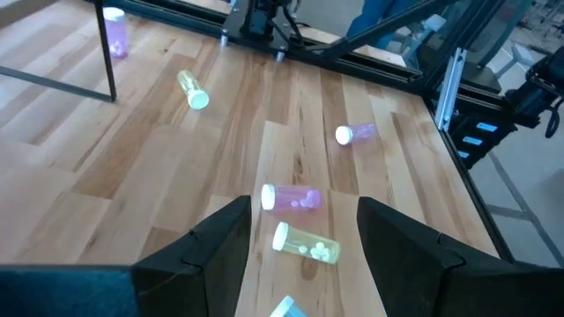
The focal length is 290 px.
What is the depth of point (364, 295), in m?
0.267
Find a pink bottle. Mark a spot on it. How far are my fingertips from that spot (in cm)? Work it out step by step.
Where the fingertips would meet: at (310, 210), depth: about 11.0 cm
Pink bottle: at (298, 198), depth: about 31.1 cm
Forward = object depth - fingertip depth = 31.1 - 11.0 = 20.1 cm
Right of the fingertips: about 0.6 cm
Down from the fingertips: about 2.2 cm
Distance = sqrt(forward^2 + right^2 + down^2) = sqrt(20.1^2 + 0.6^2 + 2.2^2) = 20.2 cm
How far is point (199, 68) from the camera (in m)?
0.448
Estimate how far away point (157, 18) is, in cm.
51.2
